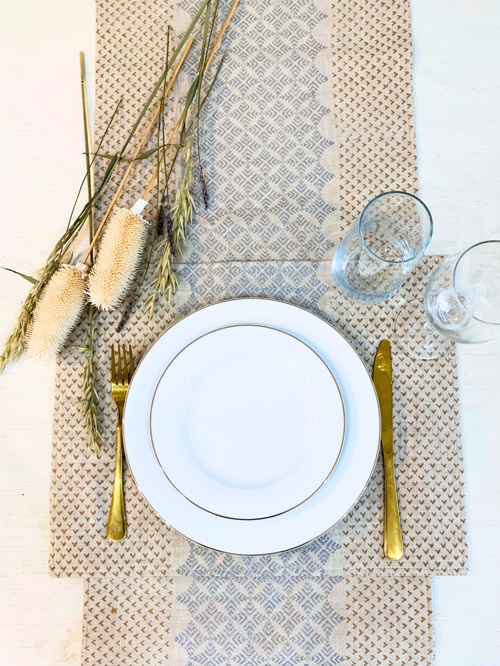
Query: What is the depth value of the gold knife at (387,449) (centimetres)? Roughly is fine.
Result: about 62 centimetres
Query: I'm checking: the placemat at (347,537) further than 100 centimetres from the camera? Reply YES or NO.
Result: NO
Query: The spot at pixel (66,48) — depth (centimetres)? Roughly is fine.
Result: about 69 centimetres
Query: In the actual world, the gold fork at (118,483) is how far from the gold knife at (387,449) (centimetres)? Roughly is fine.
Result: about 27 centimetres
